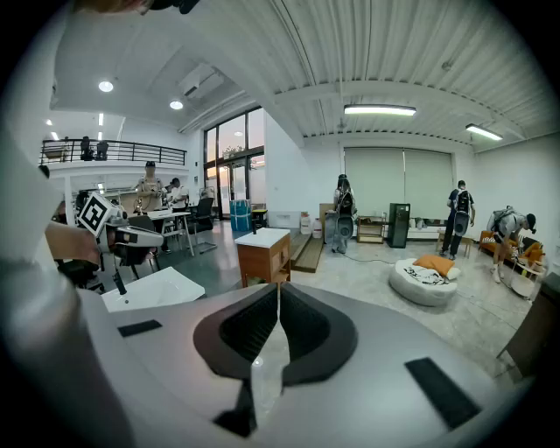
What distance separates pixel (370, 240) from the camera?
around 302 cm

What distance separates pixel (221, 108) from the camera?
around 424 cm

What distance separates pixel (374, 133) from the camera?
around 271 cm

What distance separates pixel (193, 194) from the camera?
around 579 cm

